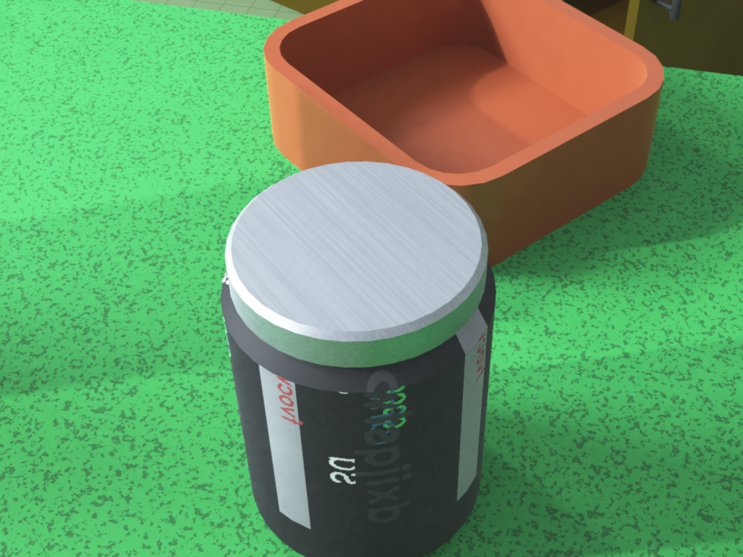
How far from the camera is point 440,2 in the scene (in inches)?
23.74

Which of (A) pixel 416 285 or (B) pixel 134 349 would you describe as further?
(B) pixel 134 349

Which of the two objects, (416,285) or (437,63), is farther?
(437,63)

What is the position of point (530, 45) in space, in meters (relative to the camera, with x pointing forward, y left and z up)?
(0.587, -0.085, 0.125)

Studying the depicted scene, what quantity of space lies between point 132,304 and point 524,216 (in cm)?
17.9

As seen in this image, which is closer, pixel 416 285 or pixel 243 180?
pixel 416 285

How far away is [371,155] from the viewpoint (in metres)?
0.484

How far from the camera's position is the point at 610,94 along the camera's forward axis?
553 mm

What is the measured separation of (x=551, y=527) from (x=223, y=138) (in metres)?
0.277

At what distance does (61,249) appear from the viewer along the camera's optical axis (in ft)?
1.684

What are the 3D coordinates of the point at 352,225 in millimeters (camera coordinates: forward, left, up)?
(336, 6, 16)

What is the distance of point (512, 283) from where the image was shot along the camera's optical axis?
0.490 metres

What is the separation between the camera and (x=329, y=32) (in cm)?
56.5

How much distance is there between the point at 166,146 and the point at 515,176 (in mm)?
196

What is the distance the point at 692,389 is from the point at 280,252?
8.00 inches

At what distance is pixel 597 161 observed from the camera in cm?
50.4

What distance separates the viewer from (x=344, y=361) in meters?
0.310

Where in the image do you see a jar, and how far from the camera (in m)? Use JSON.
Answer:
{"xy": [360, 357], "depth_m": 0.309}
